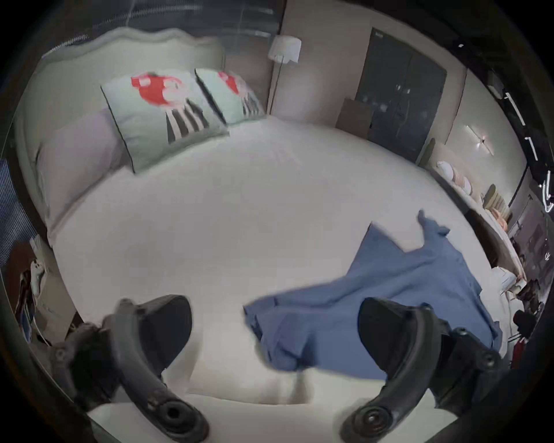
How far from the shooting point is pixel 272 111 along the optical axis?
2.345 metres

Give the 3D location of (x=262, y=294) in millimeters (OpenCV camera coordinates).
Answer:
(-19, 93, 196)

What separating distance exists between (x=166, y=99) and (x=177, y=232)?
1.536ft

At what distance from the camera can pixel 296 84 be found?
198.0 centimetres

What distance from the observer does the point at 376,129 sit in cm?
213.8

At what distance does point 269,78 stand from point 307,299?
2.914 m

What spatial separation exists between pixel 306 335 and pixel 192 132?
0.598 m

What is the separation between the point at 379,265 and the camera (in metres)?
0.248

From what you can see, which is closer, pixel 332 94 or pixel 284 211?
pixel 284 211

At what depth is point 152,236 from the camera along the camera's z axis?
0.222m

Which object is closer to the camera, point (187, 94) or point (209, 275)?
point (209, 275)

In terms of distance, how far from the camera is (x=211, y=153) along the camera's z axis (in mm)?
457

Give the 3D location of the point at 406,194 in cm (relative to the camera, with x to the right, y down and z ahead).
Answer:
(49.1, -10.1, 49.8)

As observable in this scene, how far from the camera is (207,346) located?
0.138m

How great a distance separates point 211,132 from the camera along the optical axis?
51.6 centimetres

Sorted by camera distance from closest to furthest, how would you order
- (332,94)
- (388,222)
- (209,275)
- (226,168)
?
(209,275) → (388,222) → (226,168) → (332,94)

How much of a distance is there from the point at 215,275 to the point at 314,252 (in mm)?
153

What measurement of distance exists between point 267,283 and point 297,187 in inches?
9.60

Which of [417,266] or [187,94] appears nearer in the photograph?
[417,266]

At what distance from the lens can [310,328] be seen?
0.554ft

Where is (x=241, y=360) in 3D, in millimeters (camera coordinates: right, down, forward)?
(-40, 151, 134)

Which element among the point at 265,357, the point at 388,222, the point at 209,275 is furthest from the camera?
the point at 388,222

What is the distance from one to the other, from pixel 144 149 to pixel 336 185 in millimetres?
551
